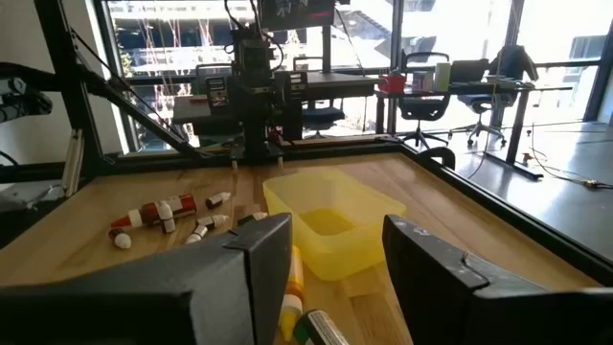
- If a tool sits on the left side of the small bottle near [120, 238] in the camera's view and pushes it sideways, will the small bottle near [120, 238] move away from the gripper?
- No
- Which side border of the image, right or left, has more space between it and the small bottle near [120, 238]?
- Right
